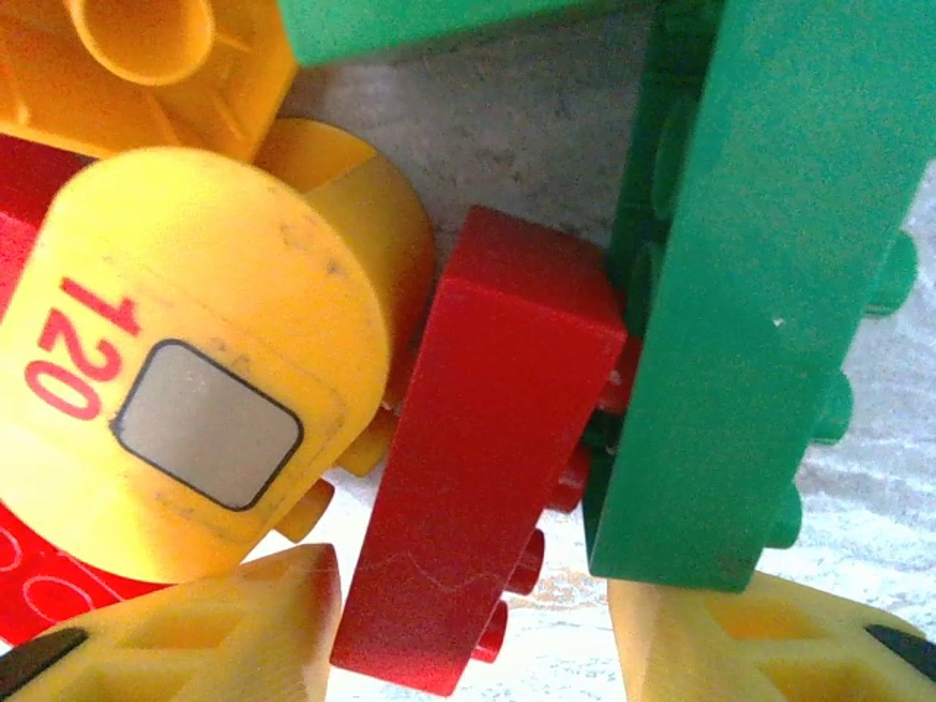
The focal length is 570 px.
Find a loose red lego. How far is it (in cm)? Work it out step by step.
Position in the image: (489, 439)
Opposite edges: (396, 432), (557, 482)
Apparent span = √((557 - 396)² + (482 - 432)²) = 169 px
Actual span ≈ 1.9 cm
Distance = focal length × actual span / apparent span = 570 × 1.9 / 169 = 6.4 cm
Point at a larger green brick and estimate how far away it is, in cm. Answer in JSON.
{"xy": [746, 291], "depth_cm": 5.2}
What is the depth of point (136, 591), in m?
0.096
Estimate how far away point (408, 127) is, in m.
0.078
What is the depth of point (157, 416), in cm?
6.5
